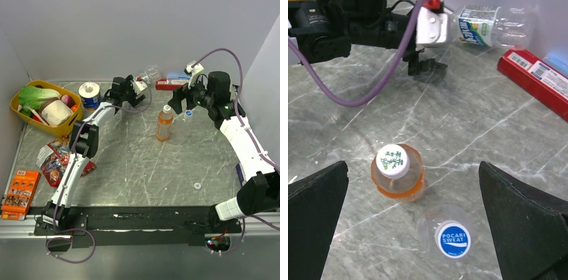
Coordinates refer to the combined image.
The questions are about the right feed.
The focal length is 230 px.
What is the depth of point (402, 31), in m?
0.373
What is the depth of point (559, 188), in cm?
41.8
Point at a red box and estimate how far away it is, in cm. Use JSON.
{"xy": [545, 82], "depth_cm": 43.8}
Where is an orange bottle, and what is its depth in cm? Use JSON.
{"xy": [404, 186], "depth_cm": 23.7}
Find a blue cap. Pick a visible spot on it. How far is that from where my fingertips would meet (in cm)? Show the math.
Where the fingertips would meet: at (412, 167), depth ≈ 14.9 cm
Blue cap: at (453, 239), depth ≈ 20.0 cm
Ahead = object depth - fingertip depth = 20.0 - 14.9 = 5.1 cm
Right of the fingertips ≈ 3.4 cm
Down from the fingertips ≈ 7.0 cm
Straight-line distance = sqrt(ahead^2 + right^2 + down^2) = sqrt(5.1^2 + 3.4^2 + 7.0^2) = 9.3 cm
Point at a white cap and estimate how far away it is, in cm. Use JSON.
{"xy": [393, 160], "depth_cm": 21.0}
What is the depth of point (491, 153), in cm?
44.0
